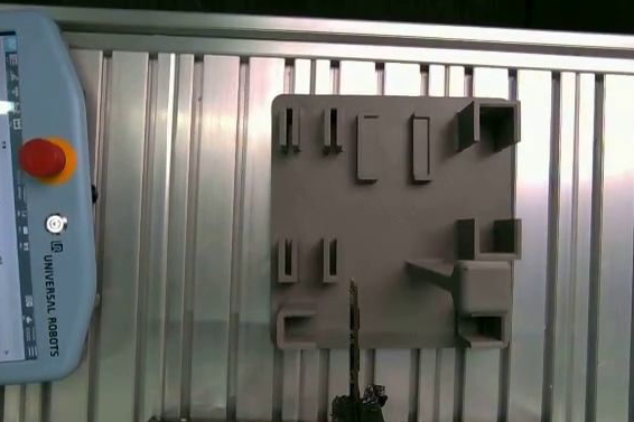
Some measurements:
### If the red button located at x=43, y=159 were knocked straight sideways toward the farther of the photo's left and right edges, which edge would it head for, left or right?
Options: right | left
right

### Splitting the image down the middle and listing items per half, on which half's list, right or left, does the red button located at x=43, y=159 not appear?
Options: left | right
right

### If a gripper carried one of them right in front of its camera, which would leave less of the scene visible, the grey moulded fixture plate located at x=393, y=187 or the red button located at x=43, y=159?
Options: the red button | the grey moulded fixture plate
the grey moulded fixture plate

